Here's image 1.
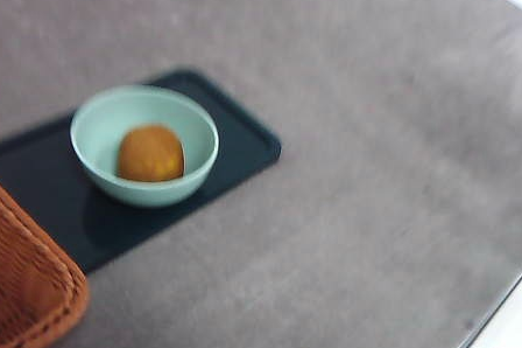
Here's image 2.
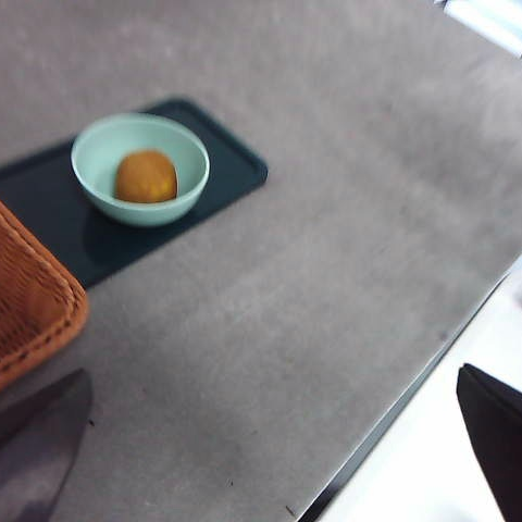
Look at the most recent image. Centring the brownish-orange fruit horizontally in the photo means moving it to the right.
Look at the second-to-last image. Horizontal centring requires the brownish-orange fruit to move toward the right.
